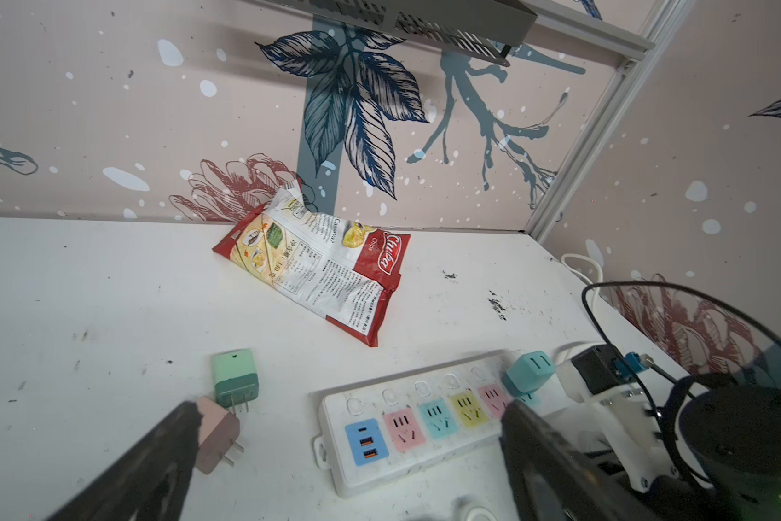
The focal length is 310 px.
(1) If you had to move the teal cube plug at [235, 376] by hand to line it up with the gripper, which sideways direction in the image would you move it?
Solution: Right.
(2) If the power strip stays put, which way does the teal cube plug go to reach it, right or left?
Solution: Right.
